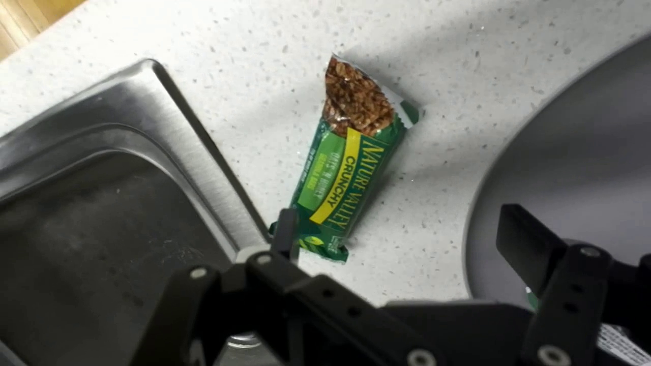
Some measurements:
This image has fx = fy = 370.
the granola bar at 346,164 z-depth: 210 millimetres
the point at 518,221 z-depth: 142 millimetres
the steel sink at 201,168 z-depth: 256 millimetres
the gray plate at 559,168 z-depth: 204 millimetres
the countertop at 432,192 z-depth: 232 millimetres
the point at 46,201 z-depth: 478 millimetres
